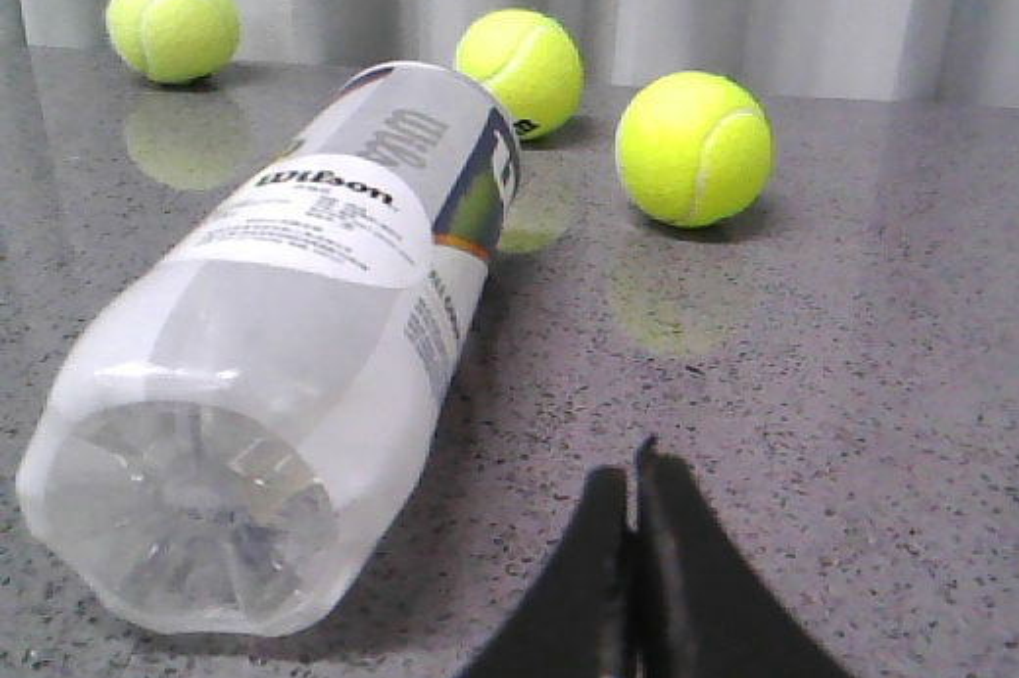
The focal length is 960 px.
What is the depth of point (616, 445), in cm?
27.5
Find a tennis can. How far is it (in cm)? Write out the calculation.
Position in the image: (314, 353)
Opposite edges: (162, 258), (431, 438)
Apparent span = √((431 − 162)² + (438 − 258)²) = 324 px
Real span ≈ 6.9 cm
Depth = focal length × real span ÷ apparent span = 960 × 6.9 ÷ 324 = 20.4 cm
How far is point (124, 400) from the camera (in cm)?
17.7
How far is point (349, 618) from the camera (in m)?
0.213
